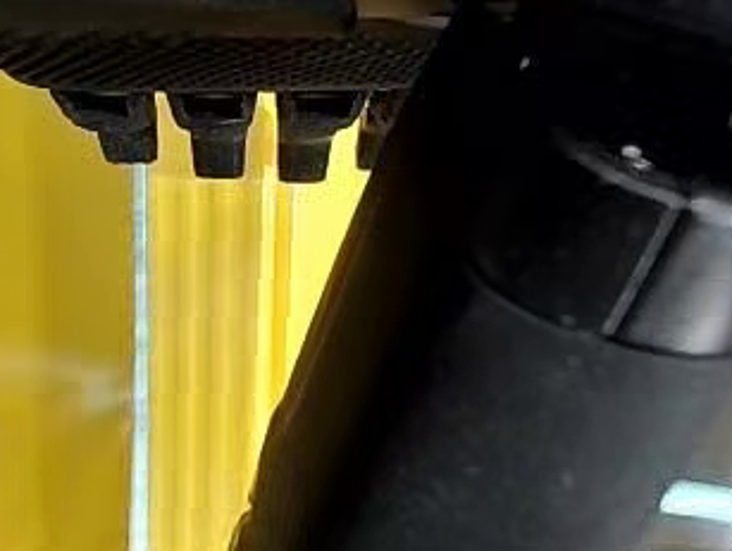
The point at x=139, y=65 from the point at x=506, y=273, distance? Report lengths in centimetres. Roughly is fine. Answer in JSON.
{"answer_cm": 5}
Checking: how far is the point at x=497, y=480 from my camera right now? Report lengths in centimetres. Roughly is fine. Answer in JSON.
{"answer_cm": 7}
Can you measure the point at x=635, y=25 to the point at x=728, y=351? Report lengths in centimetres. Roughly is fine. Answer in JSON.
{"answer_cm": 3}
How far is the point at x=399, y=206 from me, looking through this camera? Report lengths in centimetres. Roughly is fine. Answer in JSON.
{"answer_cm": 7}
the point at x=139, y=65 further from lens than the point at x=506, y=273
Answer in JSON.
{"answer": true}
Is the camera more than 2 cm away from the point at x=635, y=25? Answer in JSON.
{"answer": true}
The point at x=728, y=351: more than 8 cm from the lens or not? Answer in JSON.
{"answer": false}
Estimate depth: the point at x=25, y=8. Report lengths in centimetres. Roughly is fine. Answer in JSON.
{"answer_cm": 6}
